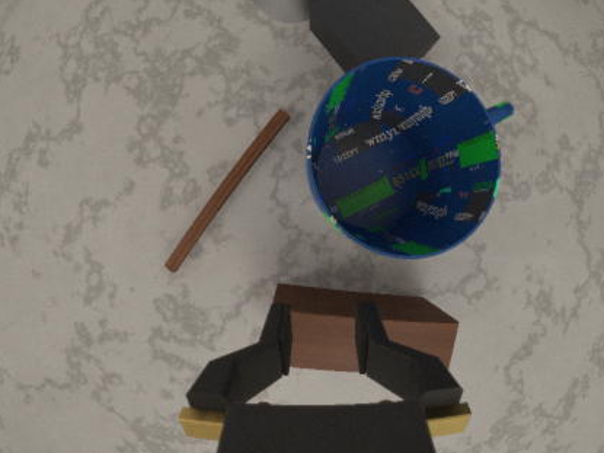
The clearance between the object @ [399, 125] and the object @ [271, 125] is 27 millimeters.
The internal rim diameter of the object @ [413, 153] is 89 millimeters.
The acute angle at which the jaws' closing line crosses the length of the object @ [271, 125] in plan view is 52°.
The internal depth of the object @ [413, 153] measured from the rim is 90 millimeters.
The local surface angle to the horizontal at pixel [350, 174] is 0°.
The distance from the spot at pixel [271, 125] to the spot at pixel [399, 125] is 87 millimeters.
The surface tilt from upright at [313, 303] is 0°.
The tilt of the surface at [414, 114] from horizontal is 83°.
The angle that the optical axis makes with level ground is 87°.
